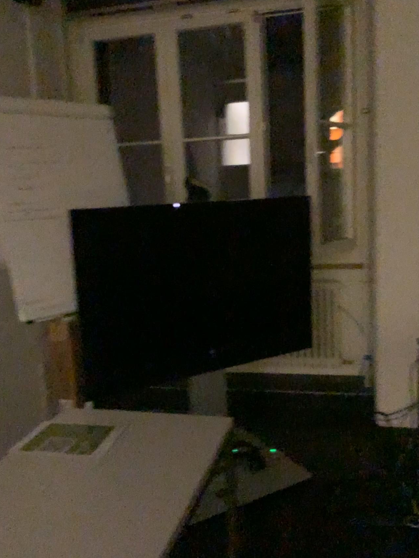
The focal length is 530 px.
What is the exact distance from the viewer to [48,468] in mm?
1440

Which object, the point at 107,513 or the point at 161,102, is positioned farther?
the point at 161,102

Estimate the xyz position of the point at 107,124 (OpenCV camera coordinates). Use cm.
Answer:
(-56, -85, 289)

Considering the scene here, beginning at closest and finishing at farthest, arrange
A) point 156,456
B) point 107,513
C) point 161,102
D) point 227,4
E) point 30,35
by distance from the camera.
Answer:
point 107,513, point 156,456, point 30,35, point 227,4, point 161,102

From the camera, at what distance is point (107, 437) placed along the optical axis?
62.9 inches

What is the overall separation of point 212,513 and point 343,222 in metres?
2.04

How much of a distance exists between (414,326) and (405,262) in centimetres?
37

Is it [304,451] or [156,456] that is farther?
[304,451]

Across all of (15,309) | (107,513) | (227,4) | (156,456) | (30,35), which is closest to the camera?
(107,513)

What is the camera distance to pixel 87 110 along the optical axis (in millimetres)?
2789

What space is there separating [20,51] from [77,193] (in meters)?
1.06

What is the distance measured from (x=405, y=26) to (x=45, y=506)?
2.83 meters

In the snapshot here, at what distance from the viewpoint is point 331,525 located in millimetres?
2263

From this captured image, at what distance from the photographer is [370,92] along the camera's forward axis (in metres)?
3.22

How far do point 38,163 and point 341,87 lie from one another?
6.58ft

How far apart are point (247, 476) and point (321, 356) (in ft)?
4.06

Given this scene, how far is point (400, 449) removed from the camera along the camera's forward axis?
9.34ft

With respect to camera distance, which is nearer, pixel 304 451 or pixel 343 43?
pixel 304 451

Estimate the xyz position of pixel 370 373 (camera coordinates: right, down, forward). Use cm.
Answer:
(109, 64, 360)

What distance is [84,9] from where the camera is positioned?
3.59m

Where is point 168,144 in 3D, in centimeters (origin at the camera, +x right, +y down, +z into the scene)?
(-29, -95, 370)

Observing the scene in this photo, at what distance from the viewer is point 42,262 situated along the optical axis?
100 inches

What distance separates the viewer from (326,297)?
3.57m
